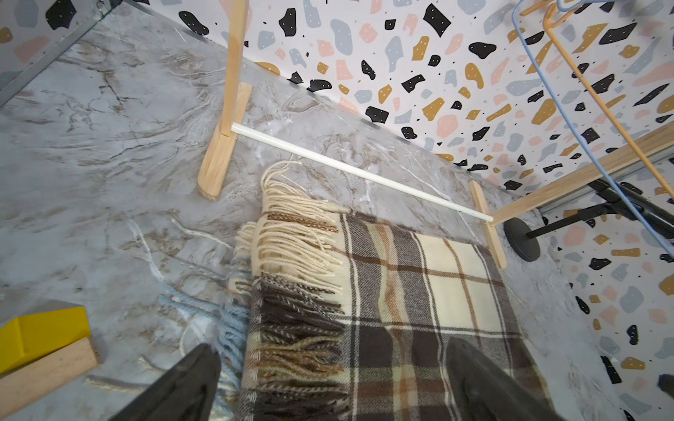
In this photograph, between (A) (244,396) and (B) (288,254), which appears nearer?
(A) (244,396)

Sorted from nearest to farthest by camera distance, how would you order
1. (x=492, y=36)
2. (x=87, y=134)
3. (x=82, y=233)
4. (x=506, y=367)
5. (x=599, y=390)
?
(x=82, y=233)
(x=87, y=134)
(x=506, y=367)
(x=492, y=36)
(x=599, y=390)

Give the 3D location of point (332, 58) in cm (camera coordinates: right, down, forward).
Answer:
(-0.2, -28.9, 45.3)

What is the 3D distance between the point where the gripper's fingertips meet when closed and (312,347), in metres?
0.159

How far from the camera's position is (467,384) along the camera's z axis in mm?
80

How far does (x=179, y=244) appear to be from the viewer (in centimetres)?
26.7

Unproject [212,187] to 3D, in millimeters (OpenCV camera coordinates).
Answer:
(-152, -37, 298)

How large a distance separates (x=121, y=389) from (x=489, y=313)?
476 millimetres

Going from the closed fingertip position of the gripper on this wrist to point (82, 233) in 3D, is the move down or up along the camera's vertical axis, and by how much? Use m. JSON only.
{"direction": "up", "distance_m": 0.037}

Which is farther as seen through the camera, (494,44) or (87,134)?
(494,44)

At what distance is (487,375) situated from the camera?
0.071 m

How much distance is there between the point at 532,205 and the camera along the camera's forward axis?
47.9 centimetres

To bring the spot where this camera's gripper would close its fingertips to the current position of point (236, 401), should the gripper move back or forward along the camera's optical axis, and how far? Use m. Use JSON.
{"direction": "forward", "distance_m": 0.114}

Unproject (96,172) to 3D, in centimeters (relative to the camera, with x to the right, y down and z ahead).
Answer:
(-26.1, -4.8, 26.1)

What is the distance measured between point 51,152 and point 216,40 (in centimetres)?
31.0

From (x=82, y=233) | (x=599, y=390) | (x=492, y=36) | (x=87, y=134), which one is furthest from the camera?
(x=599, y=390)

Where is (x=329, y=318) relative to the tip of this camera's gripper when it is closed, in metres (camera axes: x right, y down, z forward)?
(-0.005, 0.051, 0.164)

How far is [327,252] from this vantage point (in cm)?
29.6

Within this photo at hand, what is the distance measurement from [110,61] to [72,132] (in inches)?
4.83

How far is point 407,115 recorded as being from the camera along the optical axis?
55.3 centimetres

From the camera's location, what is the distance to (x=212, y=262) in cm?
27.4

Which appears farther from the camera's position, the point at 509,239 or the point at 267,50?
the point at 509,239

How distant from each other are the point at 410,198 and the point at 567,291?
511mm

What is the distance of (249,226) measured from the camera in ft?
0.959

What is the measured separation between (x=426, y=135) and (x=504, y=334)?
43.2cm

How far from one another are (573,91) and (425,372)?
613 mm

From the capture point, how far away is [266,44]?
17.19 inches
